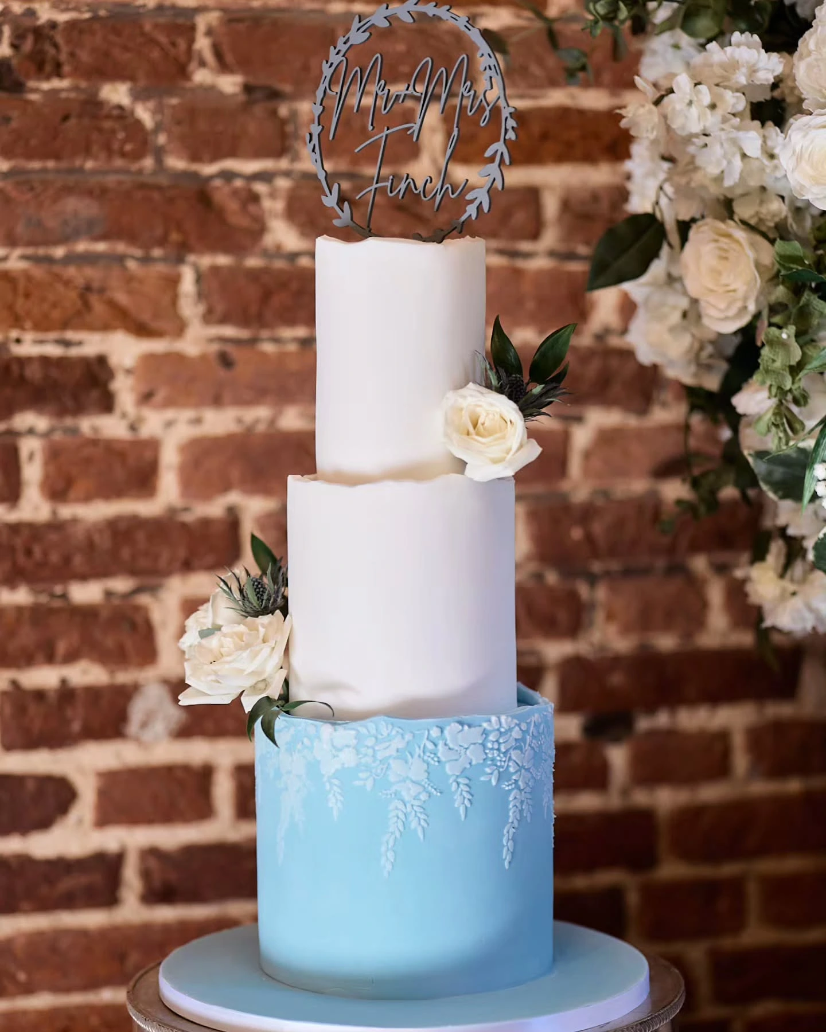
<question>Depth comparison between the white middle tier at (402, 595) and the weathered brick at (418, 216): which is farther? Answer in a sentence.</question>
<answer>The weathered brick is the more distant one.</answer>
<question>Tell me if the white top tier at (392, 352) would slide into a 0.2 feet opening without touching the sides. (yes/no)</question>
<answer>no</answer>
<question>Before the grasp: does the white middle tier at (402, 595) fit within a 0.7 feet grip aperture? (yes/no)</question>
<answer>yes</answer>
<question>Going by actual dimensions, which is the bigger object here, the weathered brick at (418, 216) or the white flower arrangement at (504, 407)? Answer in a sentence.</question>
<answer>I think the weathered brick.</answer>
